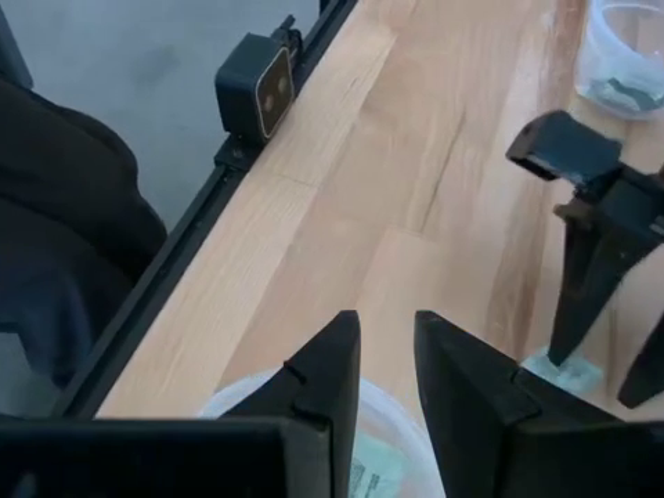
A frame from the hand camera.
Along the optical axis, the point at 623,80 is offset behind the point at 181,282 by 2.5 inches.
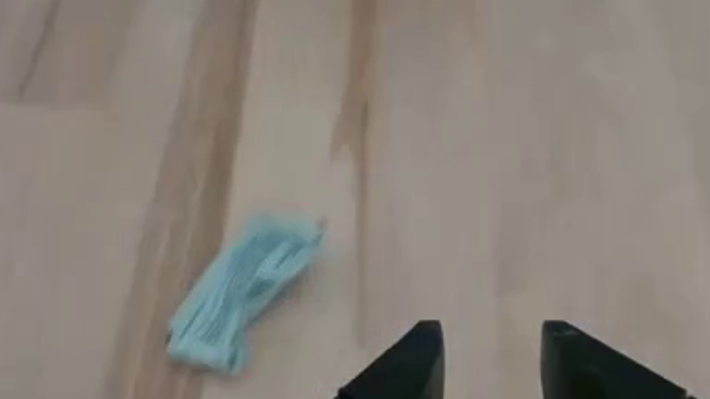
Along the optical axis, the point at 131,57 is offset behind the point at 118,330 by 2.1 inches.
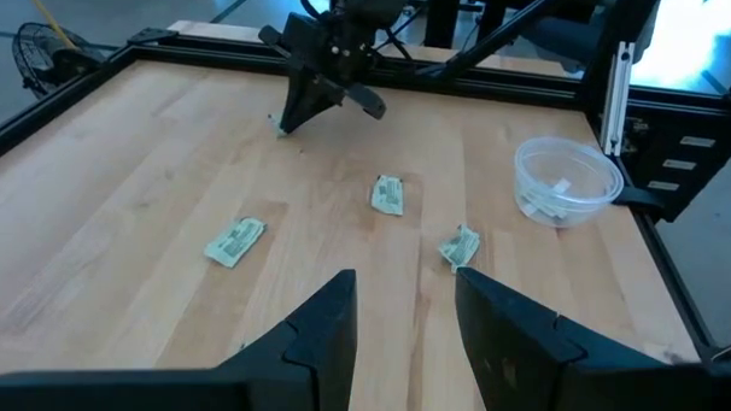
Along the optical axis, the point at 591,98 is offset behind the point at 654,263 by 7.7 inches.
